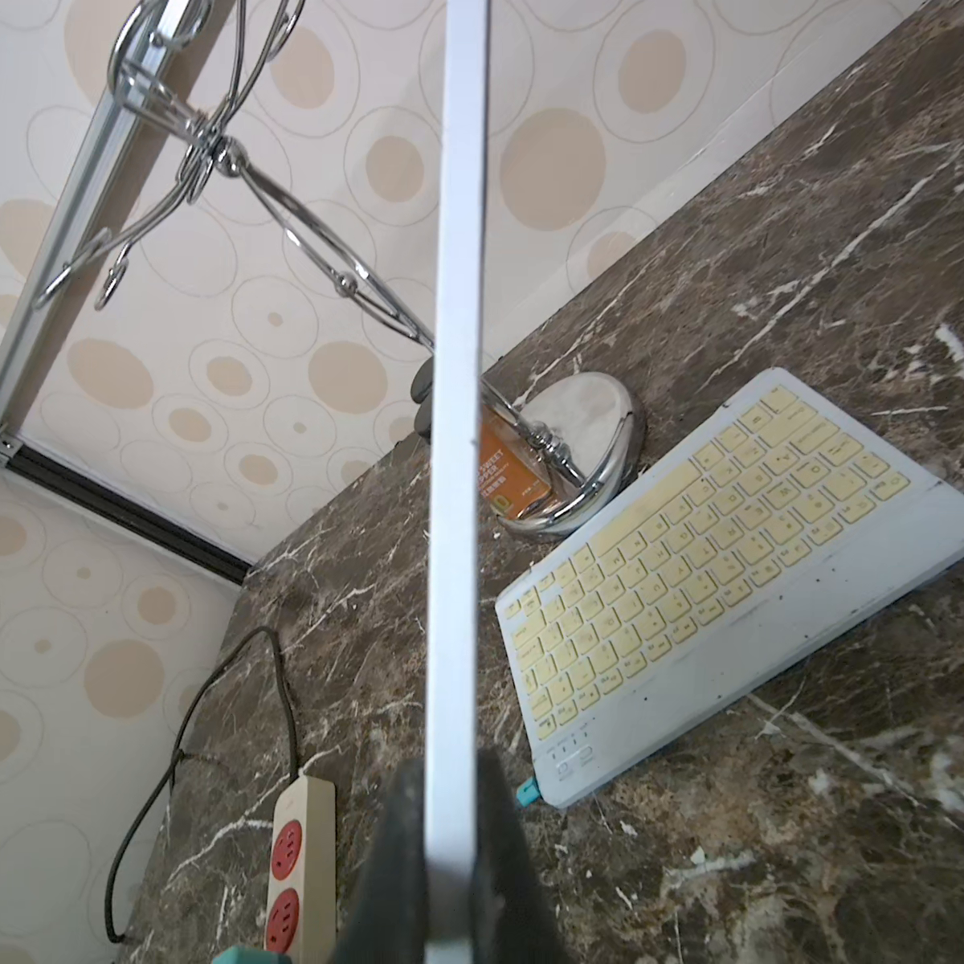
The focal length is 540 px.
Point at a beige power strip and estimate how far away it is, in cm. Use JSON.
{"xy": [303, 855], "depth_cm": 40.0}
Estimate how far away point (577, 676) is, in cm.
33.1
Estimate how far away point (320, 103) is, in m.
0.51
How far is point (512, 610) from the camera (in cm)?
40.0
